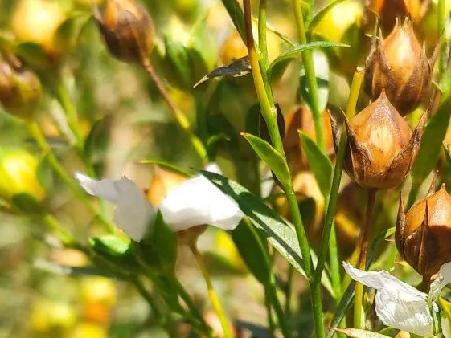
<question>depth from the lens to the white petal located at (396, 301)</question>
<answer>8.2 cm</answer>
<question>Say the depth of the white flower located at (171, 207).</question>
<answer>9.6 cm</answer>
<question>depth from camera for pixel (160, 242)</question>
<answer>10.1 cm</answer>
